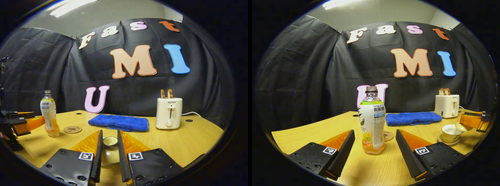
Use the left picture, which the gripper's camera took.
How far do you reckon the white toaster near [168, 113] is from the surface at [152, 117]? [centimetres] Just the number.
31.3
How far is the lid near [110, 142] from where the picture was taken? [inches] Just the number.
4.3
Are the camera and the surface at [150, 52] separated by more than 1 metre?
No
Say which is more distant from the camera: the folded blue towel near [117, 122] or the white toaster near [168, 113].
folded blue towel
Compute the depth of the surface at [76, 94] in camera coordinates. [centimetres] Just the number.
91.6
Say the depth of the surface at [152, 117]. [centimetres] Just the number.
62.1
